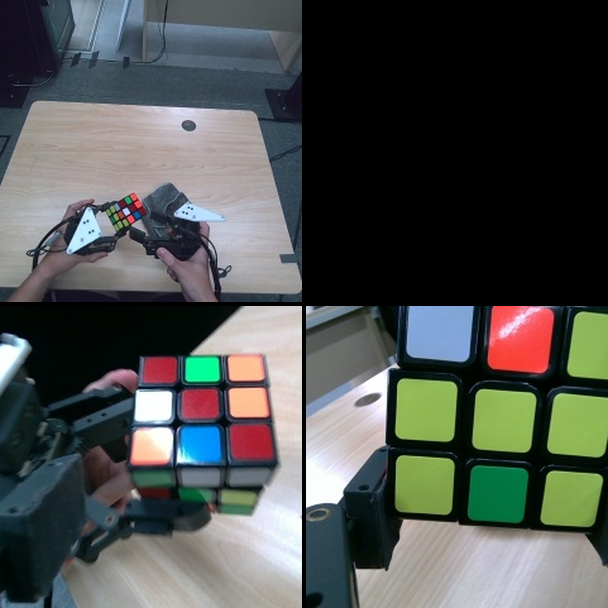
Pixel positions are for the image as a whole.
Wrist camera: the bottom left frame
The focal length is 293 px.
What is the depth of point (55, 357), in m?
0.910
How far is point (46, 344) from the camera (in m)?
0.887
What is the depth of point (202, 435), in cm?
11.1
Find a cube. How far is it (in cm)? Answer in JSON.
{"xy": [203, 419], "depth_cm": 11.4}
